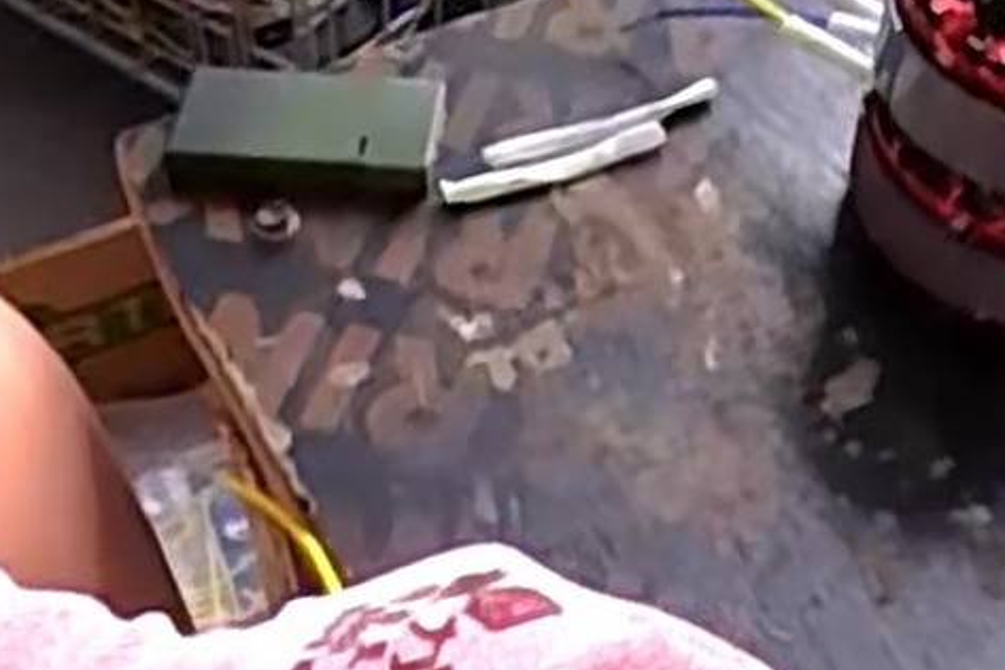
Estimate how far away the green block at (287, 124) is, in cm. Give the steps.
Opposite edges: (171, 126), (439, 140)
Real size ≈ 7.0 cm
Size in the image = sqrt((439 - 171)^2 + (140 - 126)^2) = 268 px
Focal length ≈ 1690 px
Depth = focal length * real size / size in the image = 1690 * 7.0 / 268 = 44.1 cm
